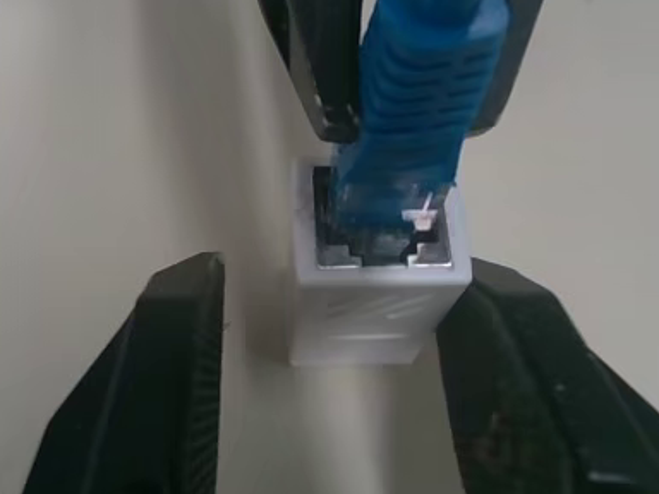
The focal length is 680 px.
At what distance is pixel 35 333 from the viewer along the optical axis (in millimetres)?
104

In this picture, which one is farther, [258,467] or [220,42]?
[220,42]

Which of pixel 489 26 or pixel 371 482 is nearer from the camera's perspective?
pixel 489 26

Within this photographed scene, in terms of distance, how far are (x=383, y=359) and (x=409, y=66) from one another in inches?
1.99

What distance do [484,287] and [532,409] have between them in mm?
21

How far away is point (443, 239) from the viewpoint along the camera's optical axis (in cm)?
9.0

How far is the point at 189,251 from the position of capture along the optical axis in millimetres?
109

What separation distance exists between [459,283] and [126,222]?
0.06m

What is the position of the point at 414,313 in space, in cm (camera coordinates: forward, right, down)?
(9.6, 1.1, 0.9)

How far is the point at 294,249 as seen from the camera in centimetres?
9.0

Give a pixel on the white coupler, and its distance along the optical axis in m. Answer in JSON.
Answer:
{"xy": [378, 285], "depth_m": 0.089}

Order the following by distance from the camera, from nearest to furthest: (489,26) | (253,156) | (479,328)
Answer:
(489,26) < (479,328) < (253,156)

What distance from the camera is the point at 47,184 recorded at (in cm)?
11.5

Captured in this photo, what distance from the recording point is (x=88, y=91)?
0.12m

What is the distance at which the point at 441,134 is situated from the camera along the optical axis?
67 millimetres

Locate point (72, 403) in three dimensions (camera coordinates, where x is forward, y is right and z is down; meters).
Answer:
(0.068, -0.026, 0.016)

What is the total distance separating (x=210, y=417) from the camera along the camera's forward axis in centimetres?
8.5
